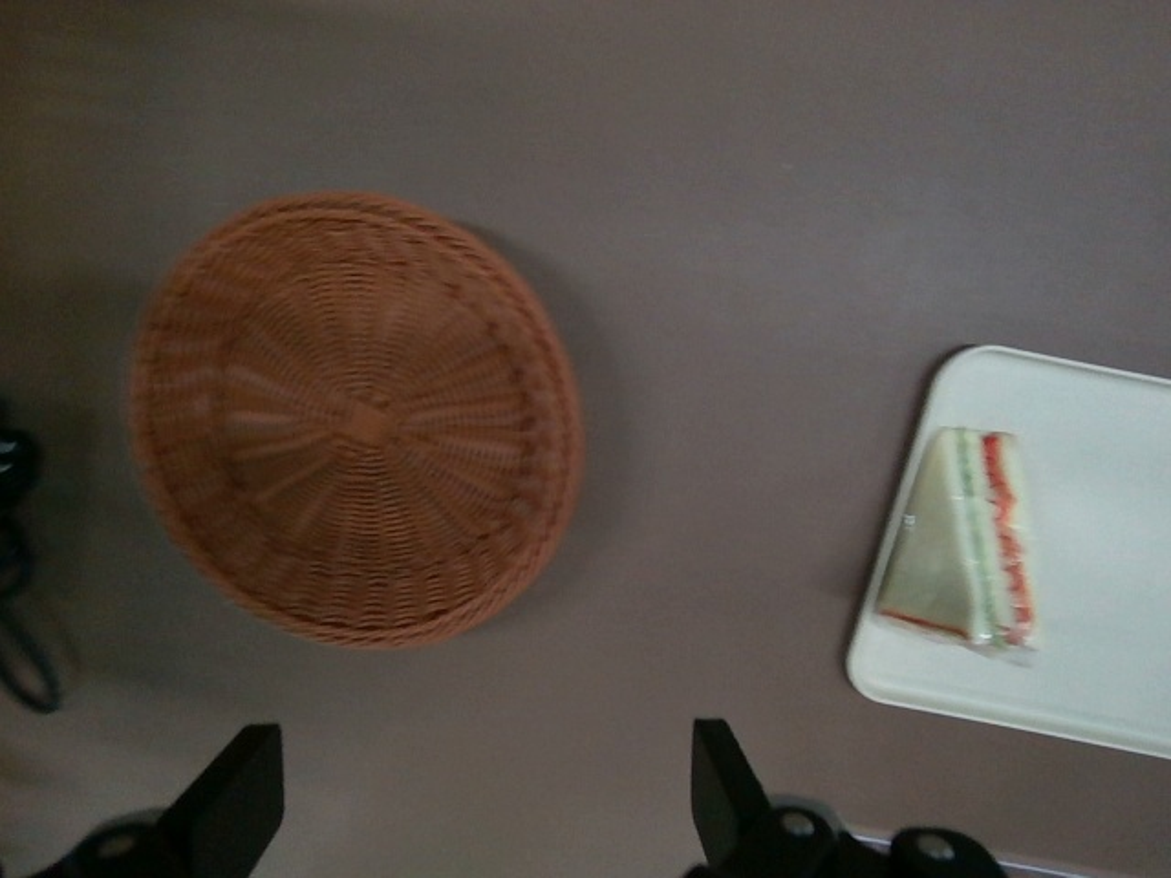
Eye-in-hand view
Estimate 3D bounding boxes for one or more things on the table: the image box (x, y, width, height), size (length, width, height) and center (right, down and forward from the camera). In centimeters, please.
- brown wicker basket: [132, 194, 452, 454]; [28.3, 28.1, 5.2]; [-14.5, -0.8, 47.4] cm

